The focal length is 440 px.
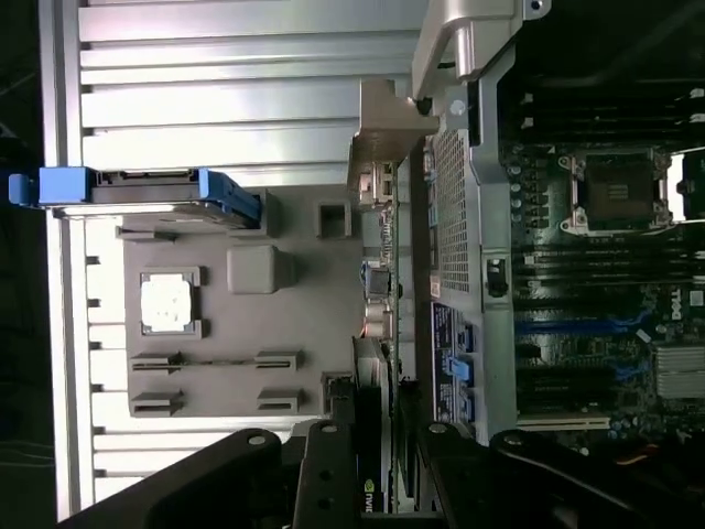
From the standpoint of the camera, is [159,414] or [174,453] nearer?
[159,414]

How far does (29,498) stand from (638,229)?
1.725m

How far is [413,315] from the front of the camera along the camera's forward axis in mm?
391

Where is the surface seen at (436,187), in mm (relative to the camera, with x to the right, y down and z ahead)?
(68, -65, 344)

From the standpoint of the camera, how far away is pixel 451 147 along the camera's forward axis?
11.32 inches

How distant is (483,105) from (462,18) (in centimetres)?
4.6

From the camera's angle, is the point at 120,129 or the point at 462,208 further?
the point at 120,129

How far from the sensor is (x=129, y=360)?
1.219 feet

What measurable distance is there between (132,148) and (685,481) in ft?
1.728

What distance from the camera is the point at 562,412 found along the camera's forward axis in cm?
37.7

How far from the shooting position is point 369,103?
125 millimetres

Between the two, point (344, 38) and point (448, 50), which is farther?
point (344, 38)

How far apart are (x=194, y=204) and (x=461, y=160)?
0.159m

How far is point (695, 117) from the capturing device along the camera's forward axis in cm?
35.9

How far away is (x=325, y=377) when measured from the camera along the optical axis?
37.9cm

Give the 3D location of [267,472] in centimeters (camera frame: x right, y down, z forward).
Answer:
(-1.9, 4.6, 9.8)

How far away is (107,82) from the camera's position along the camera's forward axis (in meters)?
0.402

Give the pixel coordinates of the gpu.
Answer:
(376, 299)
